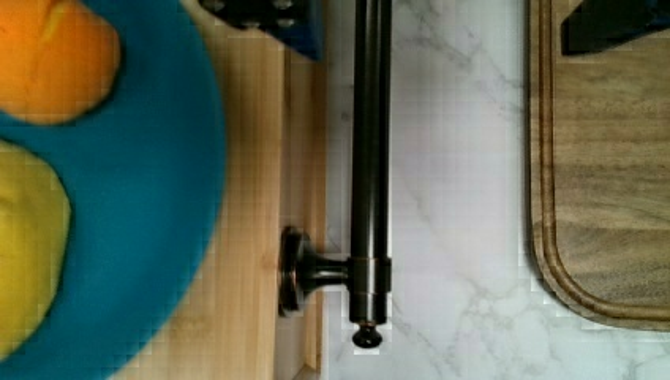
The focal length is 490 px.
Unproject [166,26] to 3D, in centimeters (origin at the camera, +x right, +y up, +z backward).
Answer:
(-8.1, 7.3, -22.7)

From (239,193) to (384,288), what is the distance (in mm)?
94

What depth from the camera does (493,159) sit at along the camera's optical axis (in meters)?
0.35

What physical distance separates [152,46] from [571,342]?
314 millimetres

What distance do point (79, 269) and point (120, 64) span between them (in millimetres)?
103

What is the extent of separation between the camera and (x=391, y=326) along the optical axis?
13.73 inches

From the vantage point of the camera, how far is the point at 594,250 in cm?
31.8

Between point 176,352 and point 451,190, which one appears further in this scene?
point 451,190

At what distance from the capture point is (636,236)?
0.32 meters

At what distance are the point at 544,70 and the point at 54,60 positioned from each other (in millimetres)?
289

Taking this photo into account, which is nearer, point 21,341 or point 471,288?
point 21,341

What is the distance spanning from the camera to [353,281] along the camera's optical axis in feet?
0.87

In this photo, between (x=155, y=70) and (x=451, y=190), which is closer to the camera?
(x=155, y=70)

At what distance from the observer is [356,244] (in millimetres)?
268

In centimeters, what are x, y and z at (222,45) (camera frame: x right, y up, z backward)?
(-5.9, 6.9, -24.1)

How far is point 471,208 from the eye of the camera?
346 millimetres

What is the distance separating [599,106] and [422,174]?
125 millimetres

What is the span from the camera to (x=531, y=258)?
0.34 metres

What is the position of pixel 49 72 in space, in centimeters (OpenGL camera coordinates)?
(-12.3, 4.7, -20.6)

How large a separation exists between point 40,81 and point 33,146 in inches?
2.11

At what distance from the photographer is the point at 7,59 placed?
0.642 feet
